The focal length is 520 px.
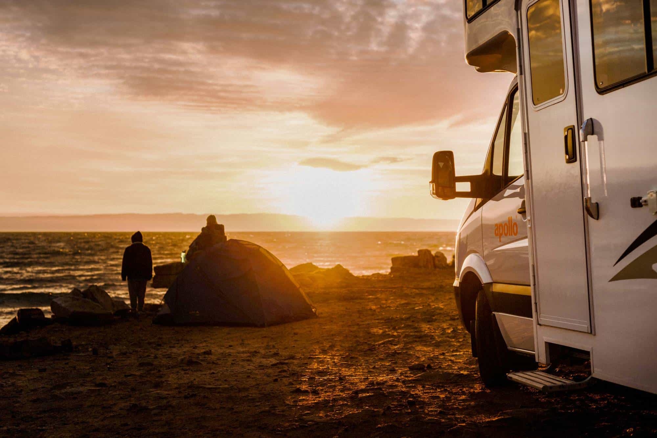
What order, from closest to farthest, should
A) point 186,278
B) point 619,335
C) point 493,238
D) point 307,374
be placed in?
point 619,335 → point 493,238 → point 307,374 → point 186,278

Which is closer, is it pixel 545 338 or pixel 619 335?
pixel 619 335

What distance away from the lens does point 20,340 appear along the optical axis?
810 centimetres

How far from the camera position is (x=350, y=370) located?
6.57 metres

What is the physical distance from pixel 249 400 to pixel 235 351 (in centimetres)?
264

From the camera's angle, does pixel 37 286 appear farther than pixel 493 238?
Yes

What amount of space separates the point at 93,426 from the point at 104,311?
6908 millimetres

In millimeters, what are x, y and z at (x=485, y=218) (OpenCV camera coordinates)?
(1552, -6, 5172)

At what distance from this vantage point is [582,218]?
11.2 feet

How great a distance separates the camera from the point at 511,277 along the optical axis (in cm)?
456

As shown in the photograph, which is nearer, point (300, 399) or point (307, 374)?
point (300, 399)

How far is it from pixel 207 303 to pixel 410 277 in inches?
453

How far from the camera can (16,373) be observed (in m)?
6.75

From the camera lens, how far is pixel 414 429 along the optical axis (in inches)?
171

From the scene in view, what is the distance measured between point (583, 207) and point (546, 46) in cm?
125

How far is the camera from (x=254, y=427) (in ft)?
14.9

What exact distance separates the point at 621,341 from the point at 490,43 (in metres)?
2.87

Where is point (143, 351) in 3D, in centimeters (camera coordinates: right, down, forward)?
(-286, 206, 810)

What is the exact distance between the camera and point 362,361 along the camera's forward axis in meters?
7.09

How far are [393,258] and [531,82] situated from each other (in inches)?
834

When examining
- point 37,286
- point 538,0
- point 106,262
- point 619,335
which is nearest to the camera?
point 619,335

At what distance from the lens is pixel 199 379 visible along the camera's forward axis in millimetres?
6312

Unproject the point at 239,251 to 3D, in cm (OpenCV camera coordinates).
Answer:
(-179, 66, 1055)
